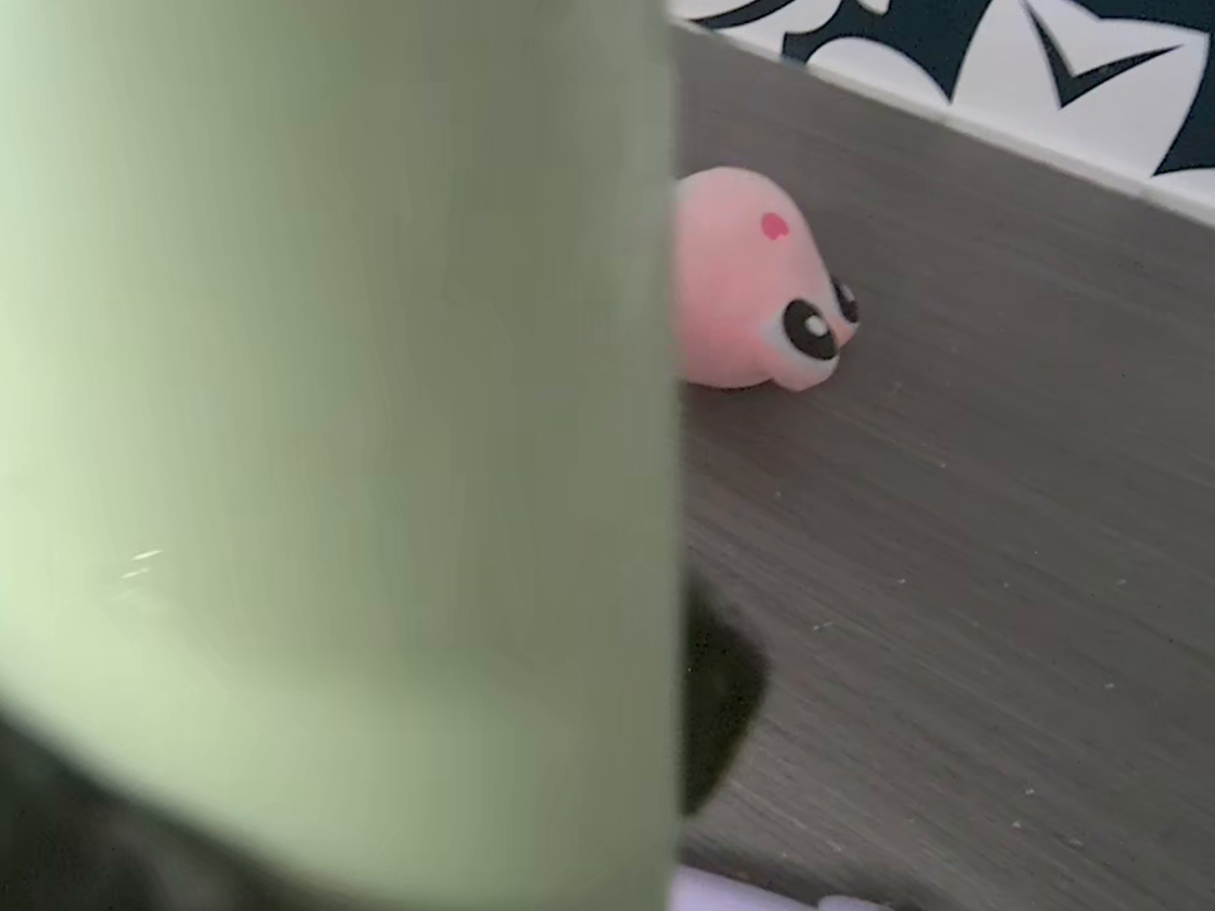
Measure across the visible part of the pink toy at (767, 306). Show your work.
Physical size ≈ 8.7 cm
Opposite edges: (767, 179), (767, 381)
Size in pixels = 381 - 179 = 202 px
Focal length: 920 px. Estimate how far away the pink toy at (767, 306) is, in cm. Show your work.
Depth = focal length * physical size / size in pixels = 920 * 8.7 / 202 = 39.6 cm
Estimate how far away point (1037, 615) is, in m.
0.398
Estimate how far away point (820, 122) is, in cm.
56.3
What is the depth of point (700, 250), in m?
0.401
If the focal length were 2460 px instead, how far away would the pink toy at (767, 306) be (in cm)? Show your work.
Depth = focal length * physical size / size in pixels = 2460 * 8.7 / 202 = 106.0 cm
